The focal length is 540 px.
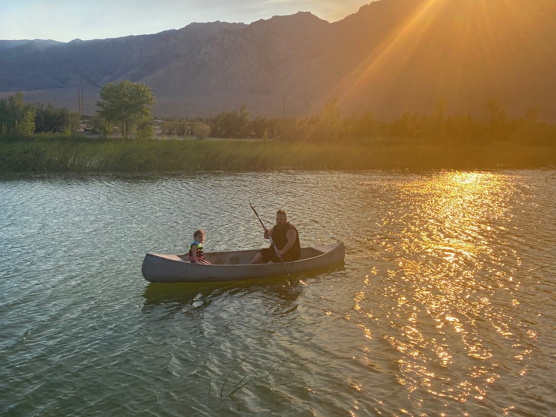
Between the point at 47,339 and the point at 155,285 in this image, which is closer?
the point at 47,339

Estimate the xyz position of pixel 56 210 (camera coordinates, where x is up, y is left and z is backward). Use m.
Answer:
(-0.08, 10.60, -25.52)

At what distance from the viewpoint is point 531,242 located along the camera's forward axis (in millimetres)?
20366

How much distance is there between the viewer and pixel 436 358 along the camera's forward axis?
10.7m

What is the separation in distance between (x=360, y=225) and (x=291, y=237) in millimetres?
8011

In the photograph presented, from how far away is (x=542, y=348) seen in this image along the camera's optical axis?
11.2 metres

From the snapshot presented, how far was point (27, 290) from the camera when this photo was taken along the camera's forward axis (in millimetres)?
14083

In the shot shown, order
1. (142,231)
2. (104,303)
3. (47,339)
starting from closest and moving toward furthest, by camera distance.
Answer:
(47,339) < (104,303) < (142,231)

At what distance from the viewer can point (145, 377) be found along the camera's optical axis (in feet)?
32.0

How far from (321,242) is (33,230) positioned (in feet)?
37.4

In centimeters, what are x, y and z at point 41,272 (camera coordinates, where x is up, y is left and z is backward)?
(-188, 690, -1558)

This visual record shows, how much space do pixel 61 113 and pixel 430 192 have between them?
55.9 meters

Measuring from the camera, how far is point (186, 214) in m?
24.6

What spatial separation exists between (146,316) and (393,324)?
5708 mm

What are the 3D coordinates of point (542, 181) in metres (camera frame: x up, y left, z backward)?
(1.90, -18.67, -38.73)

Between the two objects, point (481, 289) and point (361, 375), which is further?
point (481, 289)

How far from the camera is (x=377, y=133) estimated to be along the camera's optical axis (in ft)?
229

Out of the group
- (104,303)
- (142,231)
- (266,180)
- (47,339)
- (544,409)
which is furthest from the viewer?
(266,180)

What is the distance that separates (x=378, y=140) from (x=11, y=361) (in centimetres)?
5322

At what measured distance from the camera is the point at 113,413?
339 inches

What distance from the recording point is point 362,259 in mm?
17876

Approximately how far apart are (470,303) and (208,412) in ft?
25.8
